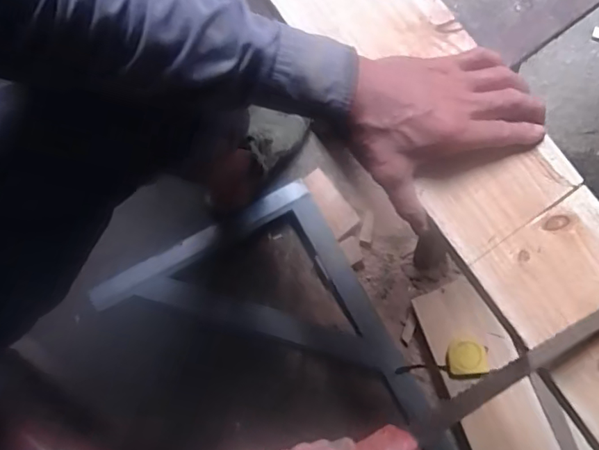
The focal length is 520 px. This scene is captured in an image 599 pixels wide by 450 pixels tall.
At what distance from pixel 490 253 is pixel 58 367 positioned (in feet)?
2.12

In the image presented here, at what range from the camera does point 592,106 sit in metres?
0.97

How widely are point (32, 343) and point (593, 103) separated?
1.05m

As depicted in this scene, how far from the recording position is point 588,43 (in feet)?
3.22

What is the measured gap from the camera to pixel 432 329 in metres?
0.83

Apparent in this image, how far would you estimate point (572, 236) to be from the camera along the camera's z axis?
0.42 meters

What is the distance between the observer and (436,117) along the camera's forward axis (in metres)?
0.39

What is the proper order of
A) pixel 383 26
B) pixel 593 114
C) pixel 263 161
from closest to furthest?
1. pixel 383 26
2. pixel 263 161
3. pixel 593 114

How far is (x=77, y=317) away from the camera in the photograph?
2.804 feet

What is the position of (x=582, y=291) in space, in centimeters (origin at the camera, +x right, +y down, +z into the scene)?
(22.3, 5.2, 40.6)

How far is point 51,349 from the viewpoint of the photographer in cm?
80.3

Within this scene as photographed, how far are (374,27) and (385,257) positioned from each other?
1.660 ft

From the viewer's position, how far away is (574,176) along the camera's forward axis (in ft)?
1.41

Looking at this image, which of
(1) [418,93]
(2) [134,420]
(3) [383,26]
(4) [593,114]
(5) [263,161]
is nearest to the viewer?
(1) [418,93]

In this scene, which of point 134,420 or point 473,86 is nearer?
point 473,86

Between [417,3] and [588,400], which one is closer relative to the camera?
[588,400]

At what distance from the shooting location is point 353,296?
2.879 ft

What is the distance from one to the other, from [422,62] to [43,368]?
0.68m

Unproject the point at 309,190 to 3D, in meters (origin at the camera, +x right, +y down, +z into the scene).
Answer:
(0.018, -0.060, 0.896)

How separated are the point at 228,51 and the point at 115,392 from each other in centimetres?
59.3

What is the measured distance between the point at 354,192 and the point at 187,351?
38.6 cm

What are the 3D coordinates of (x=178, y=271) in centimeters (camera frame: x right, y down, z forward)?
(-19.8, 7.6, 88.3)

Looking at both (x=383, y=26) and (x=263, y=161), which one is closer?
(x=383, y=26)
